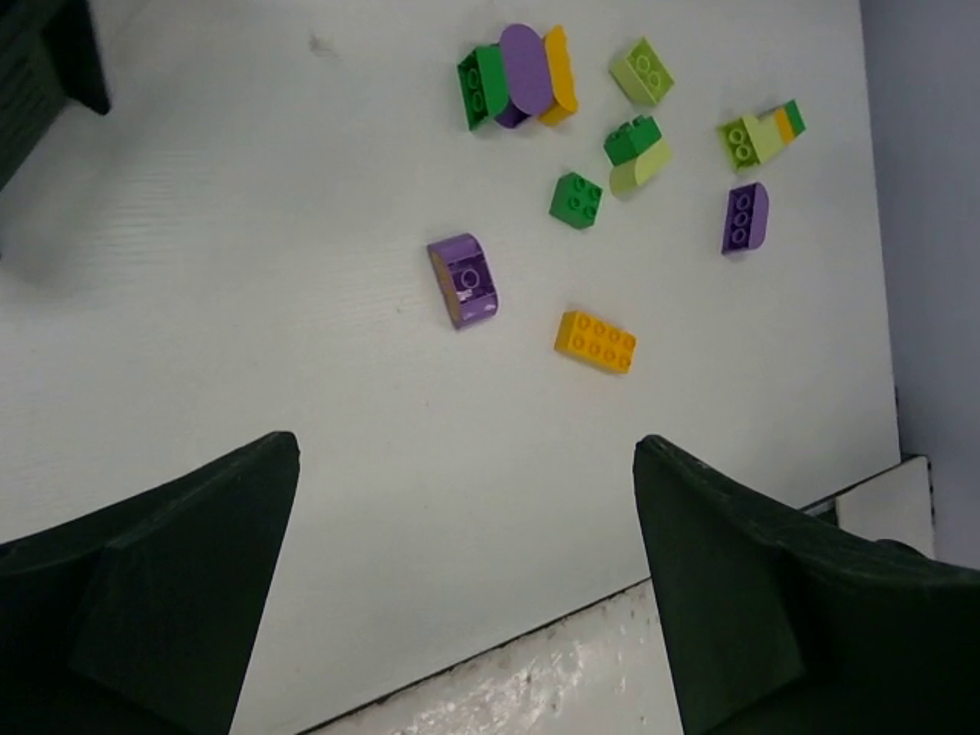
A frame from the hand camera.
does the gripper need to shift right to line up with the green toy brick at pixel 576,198 yes
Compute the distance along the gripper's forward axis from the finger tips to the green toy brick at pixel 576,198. 311 millimeters
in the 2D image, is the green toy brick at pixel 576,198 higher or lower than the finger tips higher
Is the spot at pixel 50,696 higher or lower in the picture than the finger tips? lower
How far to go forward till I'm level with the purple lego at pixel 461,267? 242 millimeters
